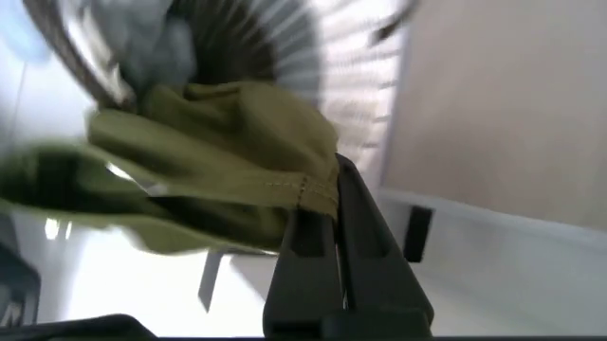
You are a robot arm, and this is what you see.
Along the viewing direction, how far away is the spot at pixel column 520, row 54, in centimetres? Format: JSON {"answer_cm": 81.0}
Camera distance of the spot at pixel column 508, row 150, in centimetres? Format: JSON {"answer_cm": 80.7}
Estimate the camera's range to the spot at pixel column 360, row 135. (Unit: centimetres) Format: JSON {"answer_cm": 42.1}
